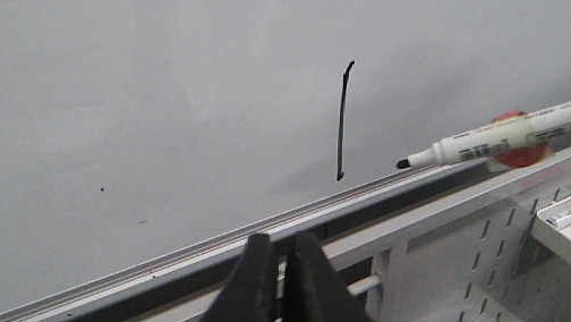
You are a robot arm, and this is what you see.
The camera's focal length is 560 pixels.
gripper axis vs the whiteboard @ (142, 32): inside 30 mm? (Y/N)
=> N.
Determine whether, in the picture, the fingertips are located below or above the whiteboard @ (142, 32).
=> Below.
